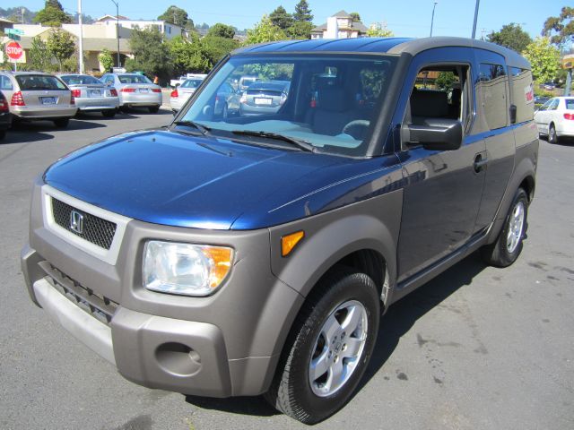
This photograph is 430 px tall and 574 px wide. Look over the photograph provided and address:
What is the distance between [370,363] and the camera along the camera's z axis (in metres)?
3.30

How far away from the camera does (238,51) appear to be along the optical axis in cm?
404

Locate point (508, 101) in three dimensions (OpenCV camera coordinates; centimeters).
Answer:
(192, -99, 445)

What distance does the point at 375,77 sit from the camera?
3.11 metres

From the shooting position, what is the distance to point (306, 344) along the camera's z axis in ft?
7.83

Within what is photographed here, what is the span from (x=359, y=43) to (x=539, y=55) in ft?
144

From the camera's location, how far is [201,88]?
397 centimetres

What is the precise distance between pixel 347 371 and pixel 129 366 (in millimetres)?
1206

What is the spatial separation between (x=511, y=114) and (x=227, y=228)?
3390mm

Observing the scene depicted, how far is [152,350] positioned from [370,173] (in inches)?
55.4

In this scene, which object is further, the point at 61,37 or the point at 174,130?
the point at 61,37

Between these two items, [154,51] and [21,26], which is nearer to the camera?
[154,51]

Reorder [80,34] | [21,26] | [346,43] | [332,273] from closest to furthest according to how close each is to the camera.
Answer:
[332,273] < [346,43] < [80,34] < [21,26]

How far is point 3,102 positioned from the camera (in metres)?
11.8

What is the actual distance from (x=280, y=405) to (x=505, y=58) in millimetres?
3576

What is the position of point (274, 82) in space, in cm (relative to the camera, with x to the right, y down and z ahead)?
(-9, -95, 369)

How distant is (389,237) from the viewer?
9.41 feet

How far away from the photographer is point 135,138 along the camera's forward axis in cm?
328

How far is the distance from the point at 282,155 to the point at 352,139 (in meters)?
0.46

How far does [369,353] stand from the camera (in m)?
2.95

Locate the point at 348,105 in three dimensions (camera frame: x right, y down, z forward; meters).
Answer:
(0.38, -0.68, 3.15)

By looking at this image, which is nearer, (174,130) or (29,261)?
(29,261)

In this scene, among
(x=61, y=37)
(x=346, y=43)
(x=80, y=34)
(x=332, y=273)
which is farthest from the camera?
(x=61, y=37)
